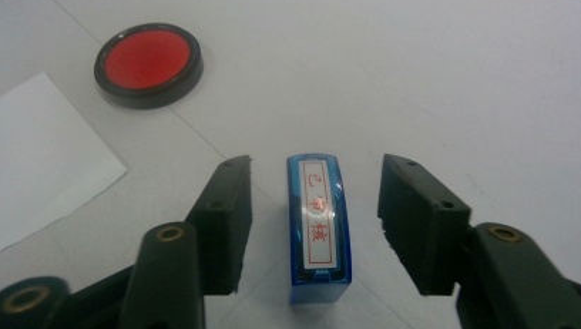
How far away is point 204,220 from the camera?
2.79 inches

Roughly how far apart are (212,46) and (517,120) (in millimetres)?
208

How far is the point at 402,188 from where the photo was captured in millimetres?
87

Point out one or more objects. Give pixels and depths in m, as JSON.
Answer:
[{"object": "blue stamp", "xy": [319, 230], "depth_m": 0.101}]

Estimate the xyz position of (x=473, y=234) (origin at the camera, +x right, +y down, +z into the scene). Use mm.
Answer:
(41, 16, 69)

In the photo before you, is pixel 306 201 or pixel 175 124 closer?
pixel 306 201

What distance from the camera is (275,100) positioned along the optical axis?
0.198 metres

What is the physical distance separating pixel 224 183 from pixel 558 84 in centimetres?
23.8

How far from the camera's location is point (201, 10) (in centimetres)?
24.4

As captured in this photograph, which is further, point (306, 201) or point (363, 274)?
point (363, 274)

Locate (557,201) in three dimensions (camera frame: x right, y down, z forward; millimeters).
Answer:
(143, 20, 165)

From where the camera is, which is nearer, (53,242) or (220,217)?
(220,217)

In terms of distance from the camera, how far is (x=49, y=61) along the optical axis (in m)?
0.217

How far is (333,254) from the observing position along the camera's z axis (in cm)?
9.9

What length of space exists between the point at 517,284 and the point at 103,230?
0.563 feet

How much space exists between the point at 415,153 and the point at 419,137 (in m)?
0.012

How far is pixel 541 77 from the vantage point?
209 millimetres

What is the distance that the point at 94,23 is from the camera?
237mm
